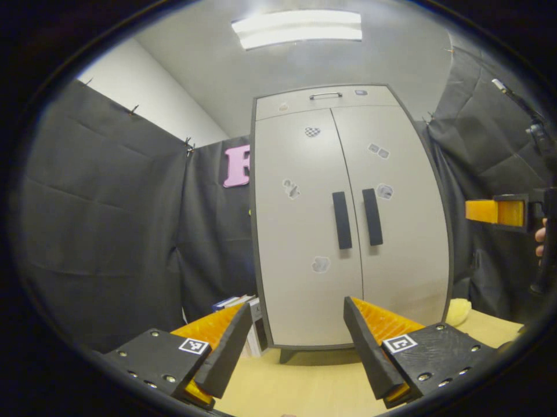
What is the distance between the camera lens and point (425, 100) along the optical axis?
1.468m

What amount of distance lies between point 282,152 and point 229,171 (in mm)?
722

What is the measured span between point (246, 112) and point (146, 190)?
2.053 metres

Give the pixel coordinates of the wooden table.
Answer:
(308, 385)

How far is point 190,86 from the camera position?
1679 mm

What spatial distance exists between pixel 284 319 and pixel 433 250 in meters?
0.446

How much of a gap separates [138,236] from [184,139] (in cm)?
103.3

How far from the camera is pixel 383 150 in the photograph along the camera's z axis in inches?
17.19

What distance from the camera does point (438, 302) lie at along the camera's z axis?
28.8 centimetres

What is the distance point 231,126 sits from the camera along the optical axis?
2639 millimetres

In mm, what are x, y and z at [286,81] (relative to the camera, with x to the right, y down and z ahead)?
(48, -1755, 1756)

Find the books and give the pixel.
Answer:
(256, 310)

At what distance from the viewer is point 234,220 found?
3.461 ft

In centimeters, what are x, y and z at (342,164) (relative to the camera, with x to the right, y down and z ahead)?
(17.1, -13.7, 46.7)

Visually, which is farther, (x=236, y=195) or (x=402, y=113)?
(x=236, y=195)

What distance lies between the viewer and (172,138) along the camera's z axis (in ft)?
3.830

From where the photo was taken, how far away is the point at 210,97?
1.947m

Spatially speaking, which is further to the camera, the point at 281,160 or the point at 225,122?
the point at 225,122

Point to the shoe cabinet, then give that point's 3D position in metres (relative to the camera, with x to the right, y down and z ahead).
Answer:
(346, 220), at (0.154, 0.032, 0.402)

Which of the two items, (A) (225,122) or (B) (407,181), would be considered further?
(A) (225,122)
